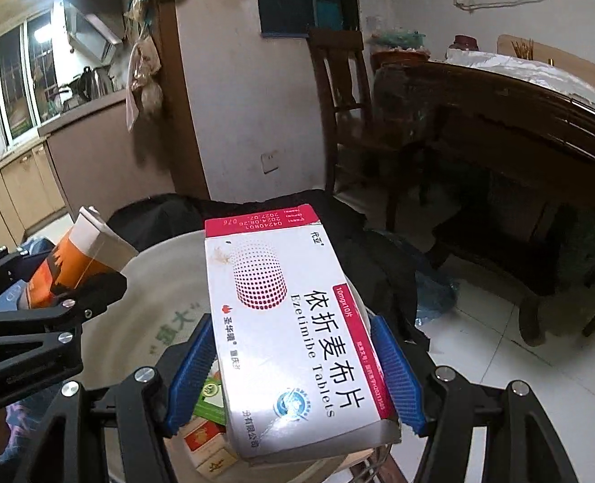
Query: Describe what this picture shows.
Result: A gripper with blue pads holds a white and red box of Ezetimibe tablets above a pale round container with other small boxes in it, in a home with dark wooden furniture and a kitchen counter in the background.
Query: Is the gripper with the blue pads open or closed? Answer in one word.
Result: Open
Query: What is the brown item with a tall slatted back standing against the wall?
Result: It is a wooden chair.
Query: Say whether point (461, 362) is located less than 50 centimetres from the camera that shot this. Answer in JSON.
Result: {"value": false}
